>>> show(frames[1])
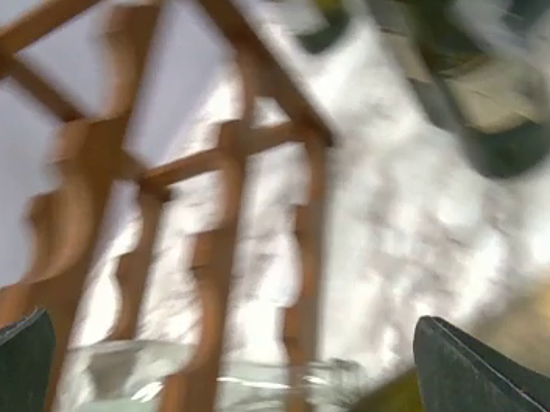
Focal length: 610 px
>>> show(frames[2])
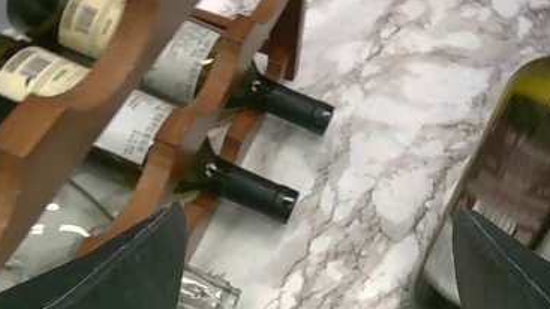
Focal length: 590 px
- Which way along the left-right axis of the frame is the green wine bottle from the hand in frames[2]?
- Left.
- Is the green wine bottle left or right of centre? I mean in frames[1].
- Right.
